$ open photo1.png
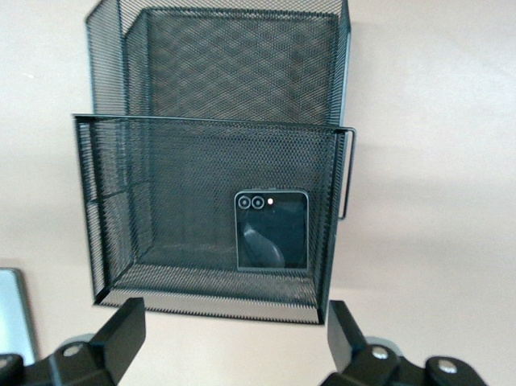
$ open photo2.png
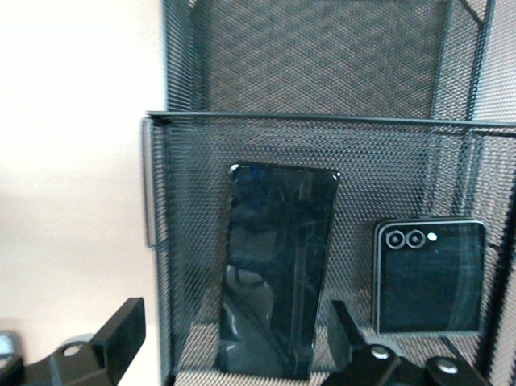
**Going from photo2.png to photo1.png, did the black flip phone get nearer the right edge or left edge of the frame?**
Left edge.

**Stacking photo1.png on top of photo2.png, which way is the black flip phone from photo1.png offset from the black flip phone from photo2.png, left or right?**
Left.

